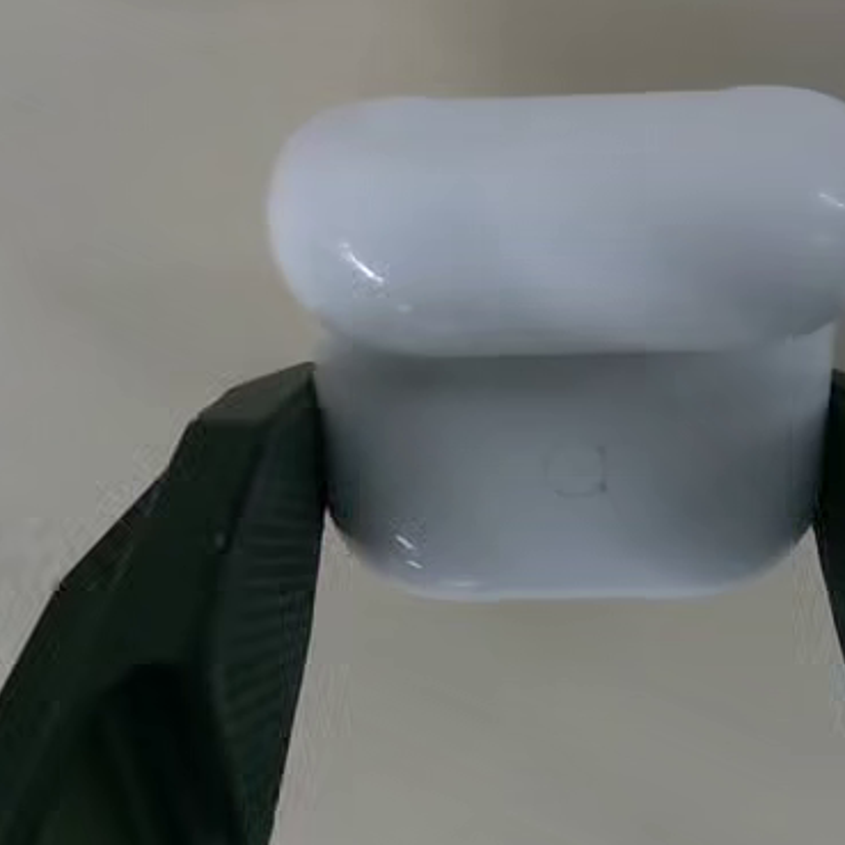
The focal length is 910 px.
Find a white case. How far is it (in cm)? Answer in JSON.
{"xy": [580, 335], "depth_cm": 7.5}
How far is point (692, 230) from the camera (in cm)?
7.0
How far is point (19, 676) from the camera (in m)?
0.063
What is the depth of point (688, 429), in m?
0.082
